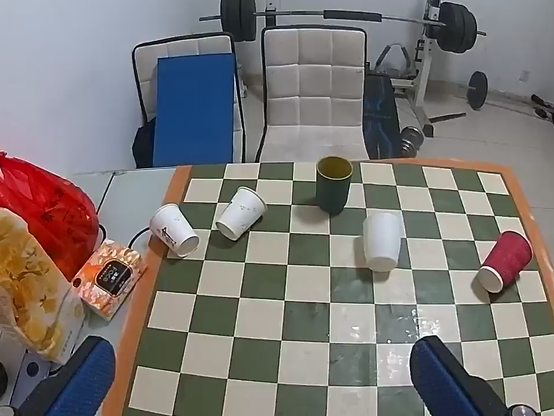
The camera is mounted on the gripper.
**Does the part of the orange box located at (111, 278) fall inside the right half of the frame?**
no

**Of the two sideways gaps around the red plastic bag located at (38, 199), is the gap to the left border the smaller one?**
yes

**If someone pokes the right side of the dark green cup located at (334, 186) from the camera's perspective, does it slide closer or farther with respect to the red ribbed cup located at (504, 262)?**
farther

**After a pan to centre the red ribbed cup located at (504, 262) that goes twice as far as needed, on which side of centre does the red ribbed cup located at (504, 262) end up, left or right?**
left

